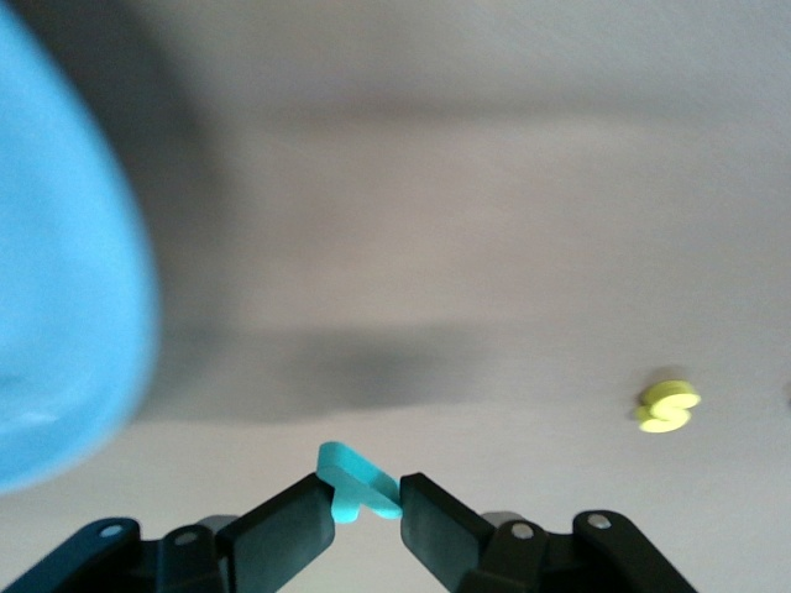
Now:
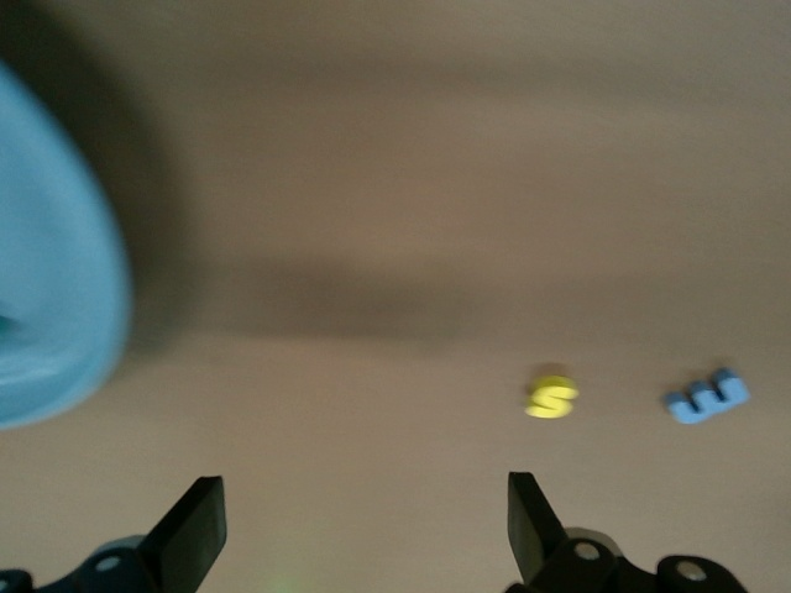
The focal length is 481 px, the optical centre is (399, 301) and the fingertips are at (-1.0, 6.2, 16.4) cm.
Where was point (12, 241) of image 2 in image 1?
out of view
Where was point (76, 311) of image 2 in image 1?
[81, 334]
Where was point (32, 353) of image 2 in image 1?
[20, 393]
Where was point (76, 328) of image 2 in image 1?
[82, 355]
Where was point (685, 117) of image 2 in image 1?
out of view
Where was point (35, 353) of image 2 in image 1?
[24, 393]
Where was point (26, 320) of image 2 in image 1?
[11, 349]
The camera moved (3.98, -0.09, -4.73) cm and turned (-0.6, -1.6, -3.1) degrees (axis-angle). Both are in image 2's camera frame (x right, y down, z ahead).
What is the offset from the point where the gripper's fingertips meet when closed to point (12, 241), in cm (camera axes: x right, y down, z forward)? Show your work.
In image 1: out of view, so can't triangulate
Depth by eye: about 17.9 cm
Right of the camera: about -14.6 cm
Down from the camera: about -2.3 cm
Offset = (right, down, depth) - fingertips = (-14.6, -2.3, 17.9) - (-1.0, 6.2, 16.4) = (-13.6, -8.5, 1.5) cm
Would the fingertips close on that exact spot? no
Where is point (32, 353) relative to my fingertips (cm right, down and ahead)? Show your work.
In image 1: (20, 393)
Lens distortion: small
With the camera's turn undone = (20, 393) rotated by (0.6, 1.6, 3.1) degrees = (38, 366)
Disparity in y = 366 - 353 = 13 px
Pixels from centre = 366 - 301 = 65 px
Depth = (focal length * move down - pixels from centre * move ahead) / disparity = (481 * (-0.09) - 65 * (-4.73)) / 13 = (-43.29 - (-307.45)) / 13 = 264.16 / 13 = 20.3 cm
Right of the camera: about -15.7 cm
Down from the camera: about 2.2 cm
Offset = (right, down, depth) - fingertips = (-15.7, 2.2, 20.3) - (-1.0, 6.2, 16.4) = (-14.7, -4.0, 3.9) cm
Would the fingertips close on that exact spot? no
